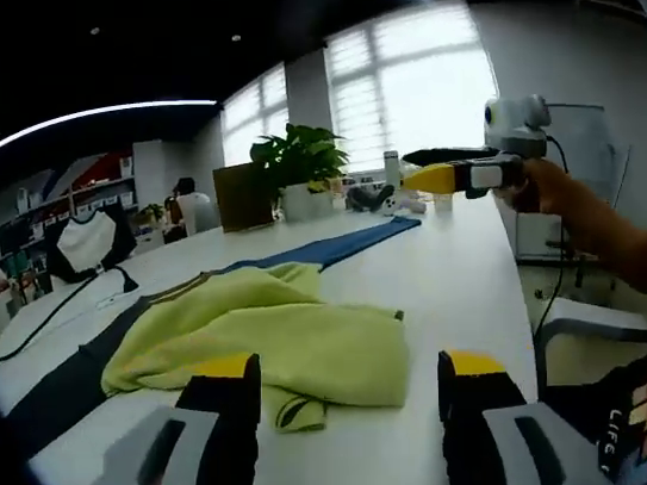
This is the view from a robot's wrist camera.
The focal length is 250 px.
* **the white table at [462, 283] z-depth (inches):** 9
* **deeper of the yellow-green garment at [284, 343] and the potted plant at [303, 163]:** potted plant
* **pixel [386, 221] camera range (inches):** 25
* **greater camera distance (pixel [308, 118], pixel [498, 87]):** pixel [308, 118]
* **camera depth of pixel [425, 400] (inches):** 4
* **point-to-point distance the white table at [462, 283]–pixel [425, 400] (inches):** 6
